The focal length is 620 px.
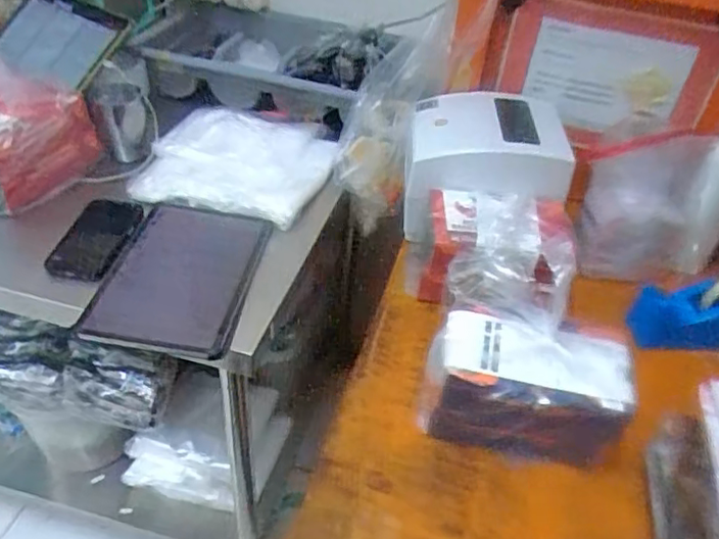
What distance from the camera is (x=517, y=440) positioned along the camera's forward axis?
2.170ft

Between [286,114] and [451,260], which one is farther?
[286,114]

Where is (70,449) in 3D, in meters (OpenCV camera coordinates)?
(-0.615, 0.385, 1.355)

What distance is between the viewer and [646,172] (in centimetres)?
82.9

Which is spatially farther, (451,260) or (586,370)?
(451,260)

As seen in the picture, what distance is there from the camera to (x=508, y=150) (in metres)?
0.833

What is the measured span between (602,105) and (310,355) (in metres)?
0.776

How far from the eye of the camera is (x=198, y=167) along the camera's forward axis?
39.45 inches

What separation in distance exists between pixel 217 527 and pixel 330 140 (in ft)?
2.626

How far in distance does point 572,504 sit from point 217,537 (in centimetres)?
83.8

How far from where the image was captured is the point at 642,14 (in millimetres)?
1181

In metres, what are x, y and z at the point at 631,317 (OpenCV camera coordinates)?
(0.361, 0.064, 0.816)

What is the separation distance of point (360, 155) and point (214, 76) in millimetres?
529

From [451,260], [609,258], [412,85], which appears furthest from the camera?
[412,85]

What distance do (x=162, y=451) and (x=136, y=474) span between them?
8.7cm

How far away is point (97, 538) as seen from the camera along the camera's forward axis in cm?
138.4

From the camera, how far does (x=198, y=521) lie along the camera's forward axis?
50.62 inches

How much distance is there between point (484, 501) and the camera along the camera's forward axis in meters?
0.639

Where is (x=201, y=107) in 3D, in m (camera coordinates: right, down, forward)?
(-0.314, -0.322, 1.256)

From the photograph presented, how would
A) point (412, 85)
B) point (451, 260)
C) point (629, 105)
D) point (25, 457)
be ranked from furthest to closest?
point (25, 457) > point (412, 85) > point (629, 105) > point (451, 260)

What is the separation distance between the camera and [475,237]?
750 mm

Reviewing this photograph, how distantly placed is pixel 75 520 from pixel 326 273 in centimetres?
78.5
